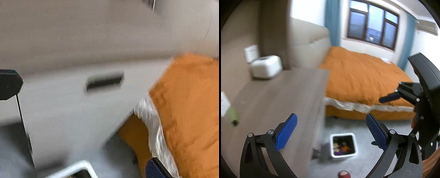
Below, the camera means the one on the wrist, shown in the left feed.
- Identify whichever of the surface at (x=31, y=97) and the surface at (x=186, y=101) lies farther from the camera.
= surface at (x=186, y=101)
- Please determine how far apart the surface at (x=74, y=16) and the surface at (x=211, y=115) are. Report lengths in cm. Just the number.
= 64.4
- What's the camera's distance to the surface at (x=30, y=12)? Report lengths in cm. Just the number.
= 26.3
